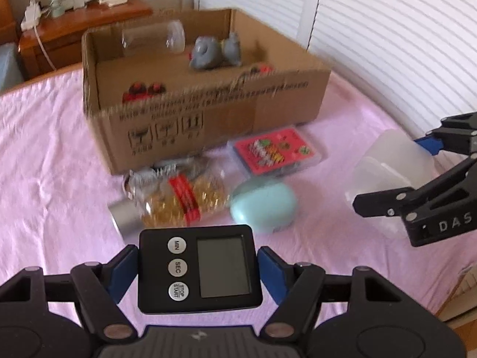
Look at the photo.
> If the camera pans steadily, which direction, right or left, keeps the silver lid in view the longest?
left
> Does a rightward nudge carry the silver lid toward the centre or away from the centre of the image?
toward the centre
